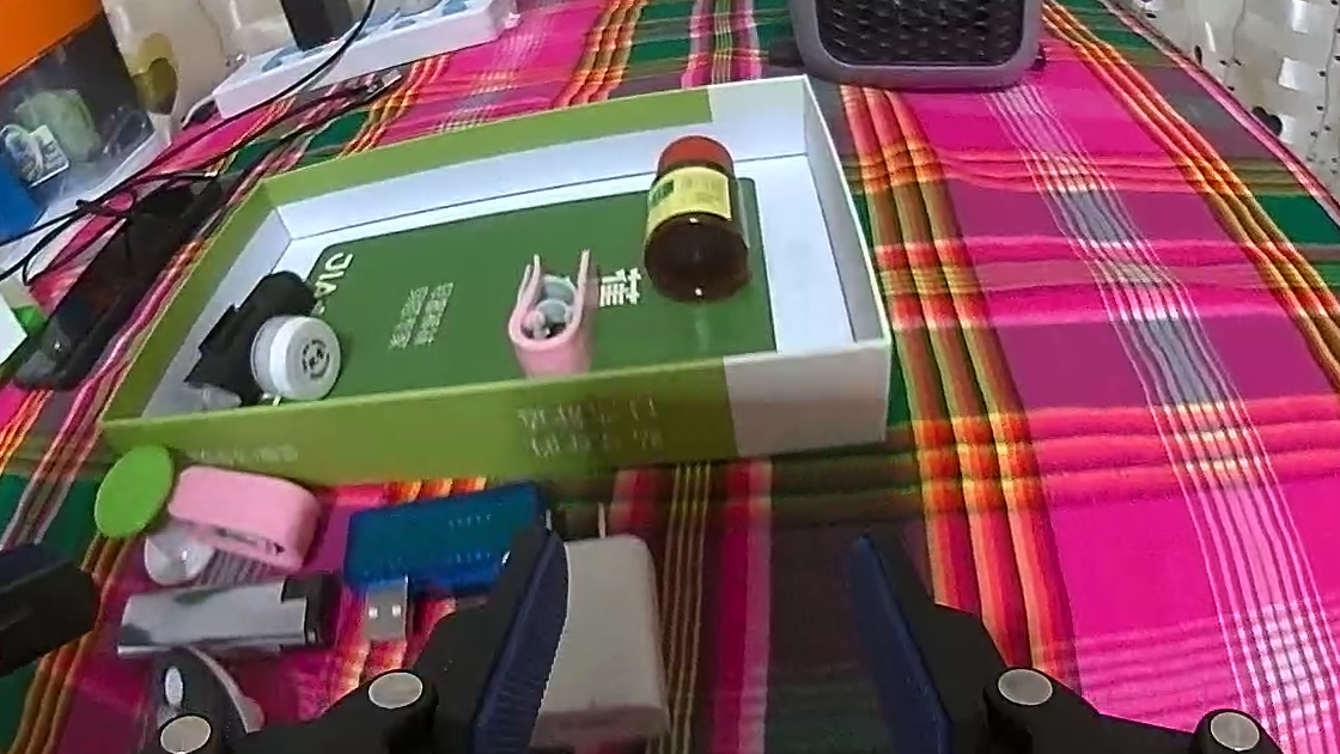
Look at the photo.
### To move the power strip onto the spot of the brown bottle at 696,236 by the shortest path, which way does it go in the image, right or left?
right

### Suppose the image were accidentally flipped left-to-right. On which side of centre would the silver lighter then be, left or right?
right

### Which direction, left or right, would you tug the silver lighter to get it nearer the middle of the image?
right

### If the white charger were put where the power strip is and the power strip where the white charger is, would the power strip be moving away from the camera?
no

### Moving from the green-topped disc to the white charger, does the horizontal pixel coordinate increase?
yes

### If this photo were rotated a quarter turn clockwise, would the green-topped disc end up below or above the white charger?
above

